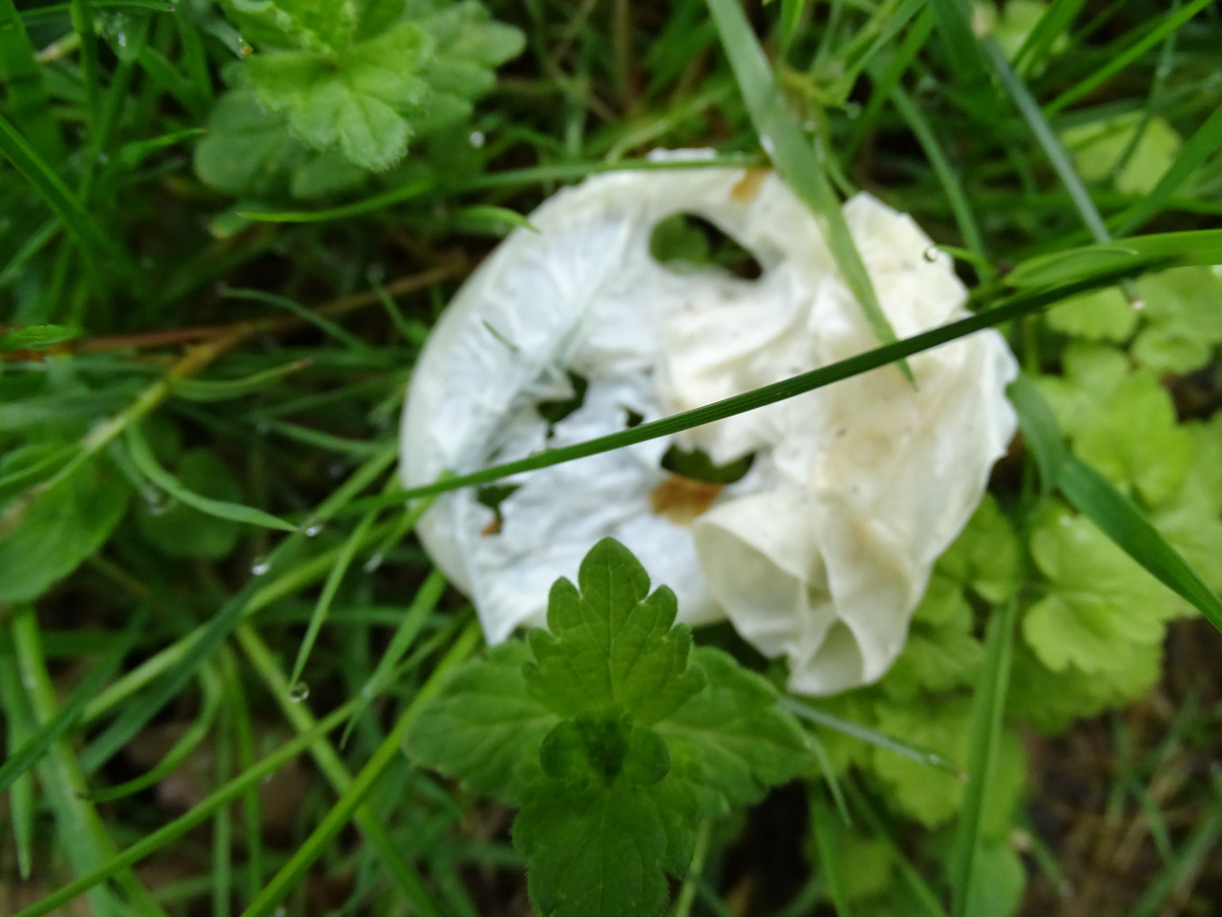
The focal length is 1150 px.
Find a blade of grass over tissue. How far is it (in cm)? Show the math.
Pixel: (776, 388)
Endpoints: (348, 510), (1173, 260)
Apparent span = √((1173 - 348)² + (510 - 260)²) = 862 px
Physical span ≈ 7.8 cm
Depth = focal length × physical span / apparent span = 1150 × 7.8 / 862 = 10.4 cm
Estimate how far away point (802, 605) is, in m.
0.125
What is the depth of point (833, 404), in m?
0.125
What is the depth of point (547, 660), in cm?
10.8
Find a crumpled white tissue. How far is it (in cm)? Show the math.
Pixel: (684, 352)
Endpoints: (420, 367), (987, 470)
Apparent span = √((987 - 420)² + (470 - 367)²) = 576 px
Physical span ≈ 6.6 cm
Depth = focal length × physical span / apparent span = 1150 × 6.6 / 576 = 13.2 cm
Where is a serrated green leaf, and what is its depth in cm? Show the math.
Pixel: (349, 93)
Endpoints: (260, 95), (428, 91)
Apparent span = √((428 - 260)² + (95 - 91)²) = 168 px
Physical span ≈ 1.7 cm
Depth = focal length × physical span / apparent span = 1150 × 1.7 / 168 = 11.6 cm
